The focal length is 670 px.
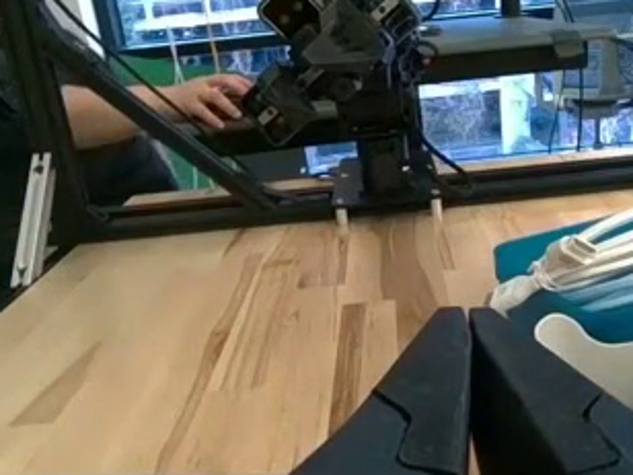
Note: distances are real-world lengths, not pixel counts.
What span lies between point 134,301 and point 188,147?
0.20m

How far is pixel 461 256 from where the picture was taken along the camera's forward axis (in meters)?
0.61

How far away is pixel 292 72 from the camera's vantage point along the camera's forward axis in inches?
23.59

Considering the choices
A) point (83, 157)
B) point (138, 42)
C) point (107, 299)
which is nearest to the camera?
point (107, 299)

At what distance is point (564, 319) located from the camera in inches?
12.68

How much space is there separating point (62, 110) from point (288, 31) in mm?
296

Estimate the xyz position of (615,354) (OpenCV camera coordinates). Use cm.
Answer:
(15.7, 6.2, 33.3)

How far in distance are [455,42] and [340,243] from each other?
0.57 m

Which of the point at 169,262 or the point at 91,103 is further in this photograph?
the point at 91,103

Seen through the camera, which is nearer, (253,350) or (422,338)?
(422,338)

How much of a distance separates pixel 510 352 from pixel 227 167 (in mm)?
695

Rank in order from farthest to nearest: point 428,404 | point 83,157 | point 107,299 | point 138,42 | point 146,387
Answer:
point 138,42, point 83,157, point 107,299, point 146,387, point 428,404

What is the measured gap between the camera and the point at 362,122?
2.362 ft

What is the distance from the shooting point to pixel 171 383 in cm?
48.1

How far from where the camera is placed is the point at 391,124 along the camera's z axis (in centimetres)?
72.2

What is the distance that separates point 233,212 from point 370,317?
0.30 m

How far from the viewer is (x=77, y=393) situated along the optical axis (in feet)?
1.61

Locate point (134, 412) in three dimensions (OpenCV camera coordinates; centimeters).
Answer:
(-11.5, 11.3, 45.5)

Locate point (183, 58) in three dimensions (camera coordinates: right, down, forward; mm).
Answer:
(-671, -929, 3561)

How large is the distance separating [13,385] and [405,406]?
50.3 cm

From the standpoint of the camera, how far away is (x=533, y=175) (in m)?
0.78

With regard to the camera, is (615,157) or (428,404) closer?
(428,404)

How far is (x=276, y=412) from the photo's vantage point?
1.403 feet
